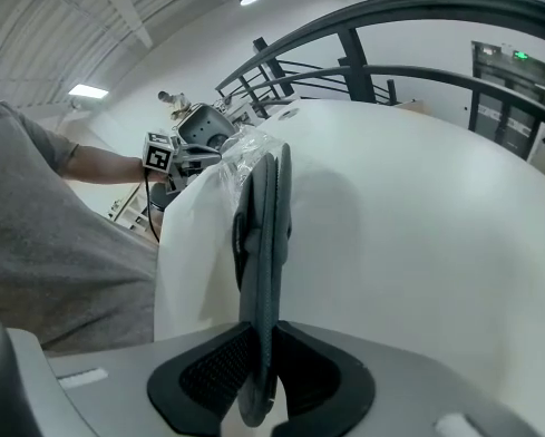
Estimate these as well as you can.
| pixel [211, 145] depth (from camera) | 44.2 in. |
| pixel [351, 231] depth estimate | 6.7 in. |
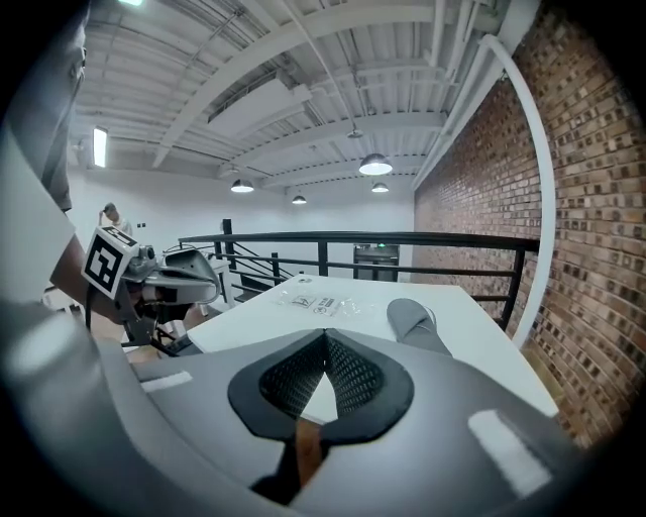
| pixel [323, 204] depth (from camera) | 248.1 in. |
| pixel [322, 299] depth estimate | 20.8 in. |
